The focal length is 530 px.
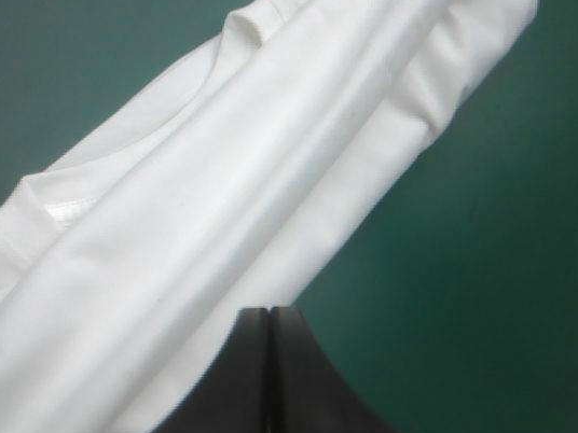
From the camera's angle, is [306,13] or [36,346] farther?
[306,13]

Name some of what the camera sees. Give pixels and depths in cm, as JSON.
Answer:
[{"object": "T-shirt", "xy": [196, 242], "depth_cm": 24.1}]

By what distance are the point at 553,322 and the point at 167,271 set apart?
250 mm

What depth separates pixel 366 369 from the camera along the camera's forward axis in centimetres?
28.8

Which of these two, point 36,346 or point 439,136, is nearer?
point 36,346

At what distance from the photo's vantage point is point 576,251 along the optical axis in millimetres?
367

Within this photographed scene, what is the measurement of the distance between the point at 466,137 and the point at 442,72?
4.7cm

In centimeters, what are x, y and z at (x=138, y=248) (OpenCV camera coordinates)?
(-6.7, 1.4, 23.6)

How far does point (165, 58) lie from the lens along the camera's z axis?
0.28m

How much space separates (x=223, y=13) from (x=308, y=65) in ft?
0.22

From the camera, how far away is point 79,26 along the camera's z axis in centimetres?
26.5

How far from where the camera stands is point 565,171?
0.38 m

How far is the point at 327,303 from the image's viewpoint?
0.941 ft

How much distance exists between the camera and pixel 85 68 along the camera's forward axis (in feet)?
0.86

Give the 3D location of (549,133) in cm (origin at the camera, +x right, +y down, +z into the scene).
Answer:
(18.0, -5.8, 37.9)

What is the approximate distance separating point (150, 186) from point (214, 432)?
7.22 inches

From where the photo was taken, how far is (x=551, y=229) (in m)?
0.36
